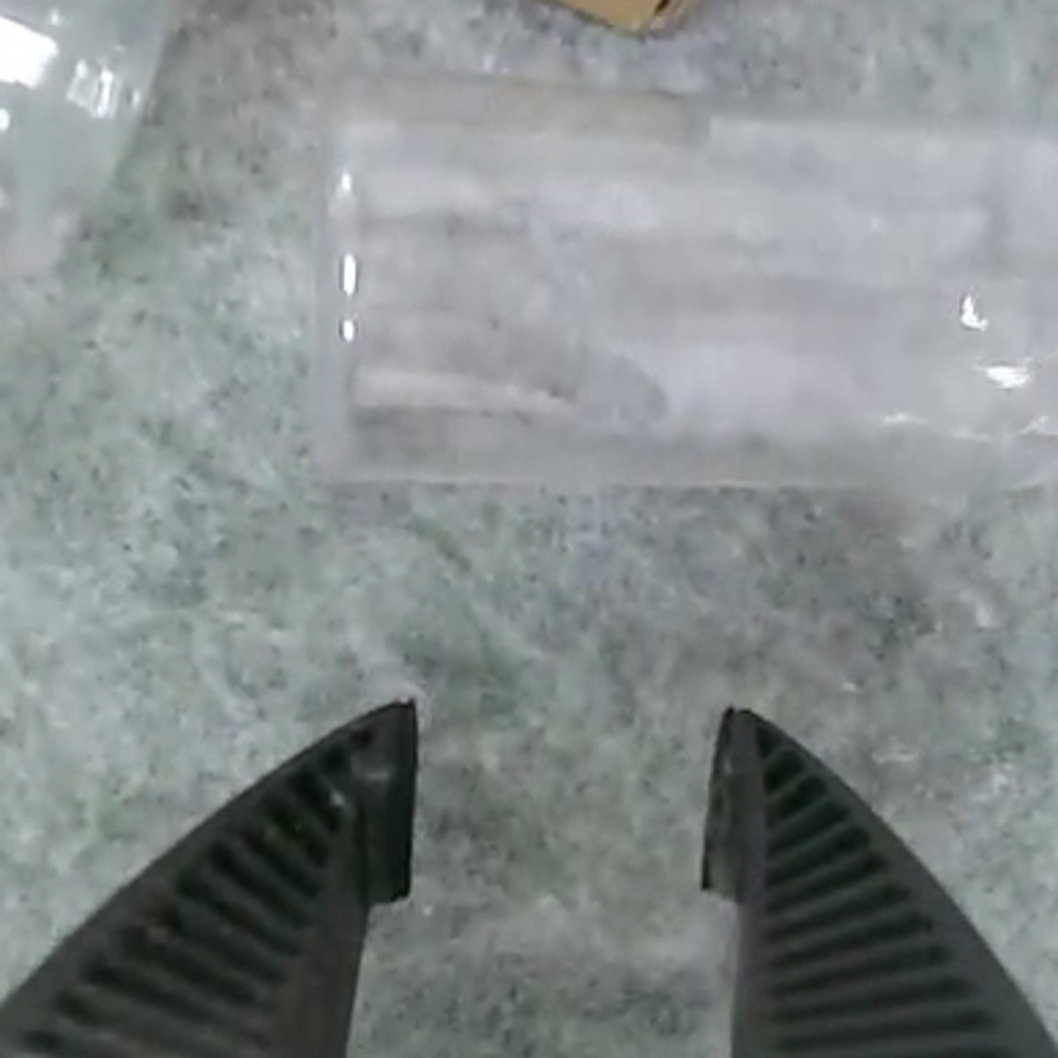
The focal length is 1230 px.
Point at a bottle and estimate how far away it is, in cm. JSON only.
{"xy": [586, 288], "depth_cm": 15.5}
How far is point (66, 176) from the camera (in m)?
0.142
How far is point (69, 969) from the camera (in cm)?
9.1
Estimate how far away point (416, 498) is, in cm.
14.7
